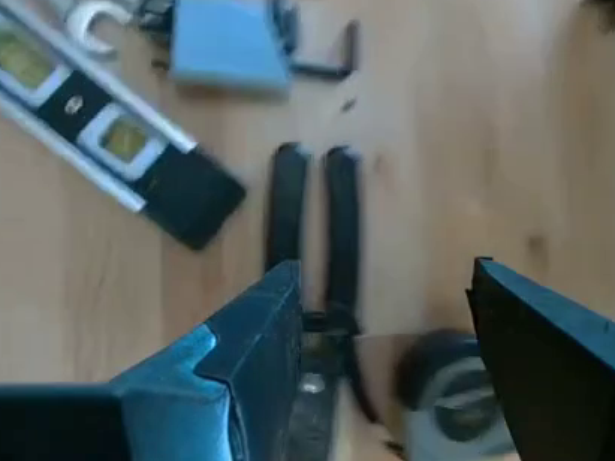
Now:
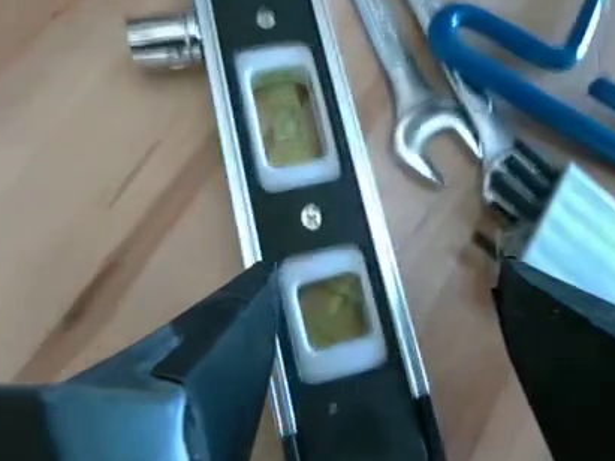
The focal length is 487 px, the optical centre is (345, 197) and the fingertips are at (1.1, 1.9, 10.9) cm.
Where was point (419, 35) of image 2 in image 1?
out of view
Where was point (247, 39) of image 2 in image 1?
out of view
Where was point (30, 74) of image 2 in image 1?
out of view
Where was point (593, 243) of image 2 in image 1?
[217, 30]
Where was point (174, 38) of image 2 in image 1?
out of view
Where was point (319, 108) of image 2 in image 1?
[30, 40]
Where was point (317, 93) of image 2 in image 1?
[22, 32]
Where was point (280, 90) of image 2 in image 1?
[1, 44]
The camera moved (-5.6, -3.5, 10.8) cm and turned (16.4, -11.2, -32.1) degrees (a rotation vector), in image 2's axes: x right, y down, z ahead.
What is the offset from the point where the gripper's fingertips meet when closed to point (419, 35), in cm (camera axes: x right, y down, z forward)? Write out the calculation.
Same point in image 1: out of view, so can't triangulate
Estimated depth ≈ 17.1 cm
Right of the camera = (x - centre x) × depth / focal length = (419 - 345) × 17.1 / 487 = 2.6 cm
Down from the camera = (y - centre y) × depth / focal length = (35 - 197) × 17.1 / 487 = -5.7 cm
Offset = (right, down, depth) - fingertips = (2.6, -5.7, 17.1) - (1.1, 1.9, 10.9) = (1.5, -7.6, 6.2) cm
Between the fingers? no
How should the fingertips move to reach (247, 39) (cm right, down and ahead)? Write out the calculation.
Same point in image 1: out of view, so can't triangulate
Estimated depth ≈ 14.6 cm
Right of the camera = (x - centre x) × depth / focal length = (247 - 345) × 14.6 / 487 = -2.9 cm
Down from the camera = (y - centre y) × depth / focal length = (39 - 197) × 14.6 / 487 = -4.7 cm
Offset = (right, down, depth) - fingertips = (-2.9, -4.7, 14.6) - (1.1, 1.9, 10.9) = (-4.0, -6.6, 3.7) cm
Between the fingers? no
